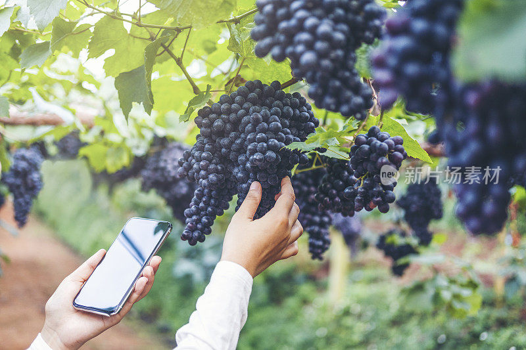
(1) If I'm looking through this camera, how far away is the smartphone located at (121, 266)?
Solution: 52.2 centimetres
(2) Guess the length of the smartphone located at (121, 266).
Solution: 13.0 centimetres
